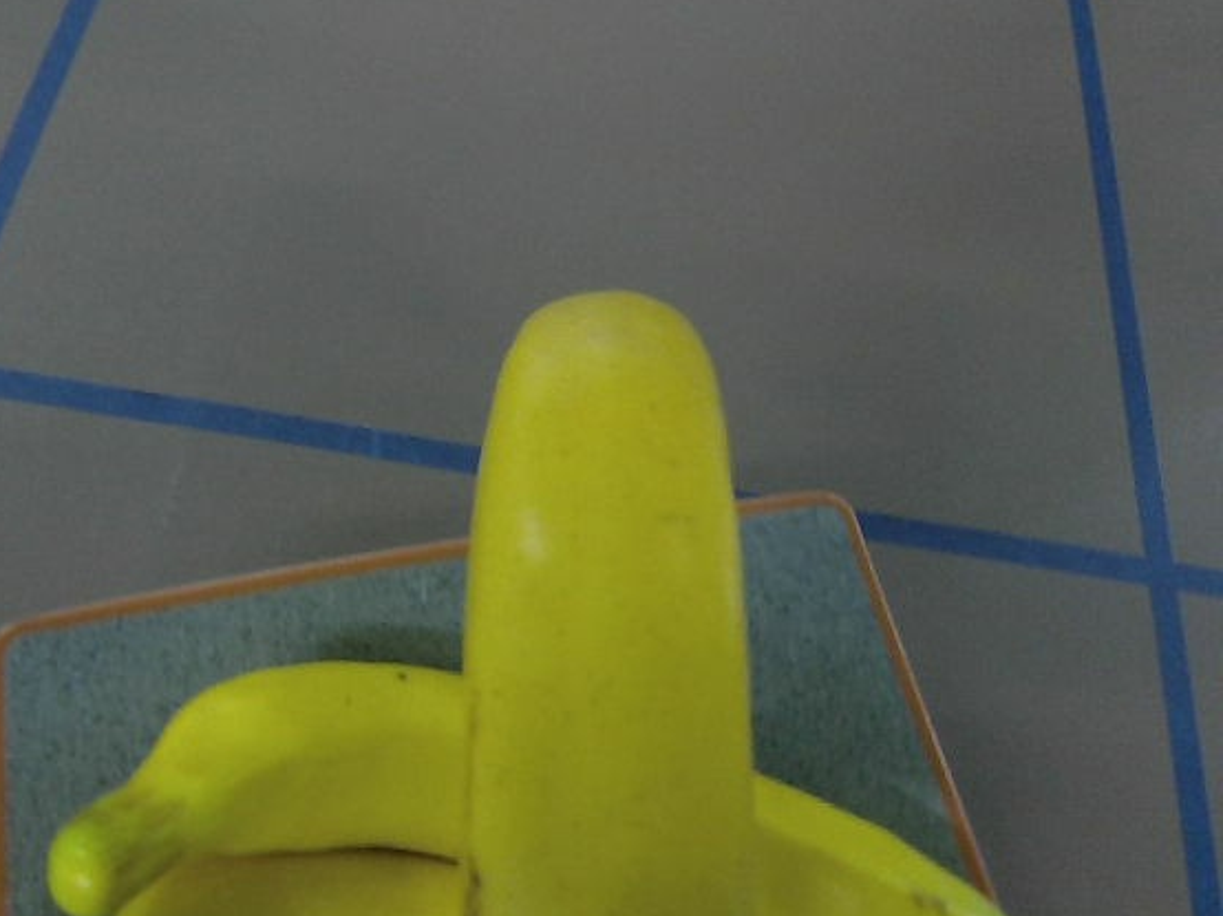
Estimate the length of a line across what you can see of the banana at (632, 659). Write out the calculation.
True span ≈ 4.1 cm
Opposite edges: (464, 659), (747, 659)
Span in the image = 747 - 464 = 283 px
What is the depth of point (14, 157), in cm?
34.3
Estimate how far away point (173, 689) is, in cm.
23.2
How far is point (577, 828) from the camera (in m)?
0.133
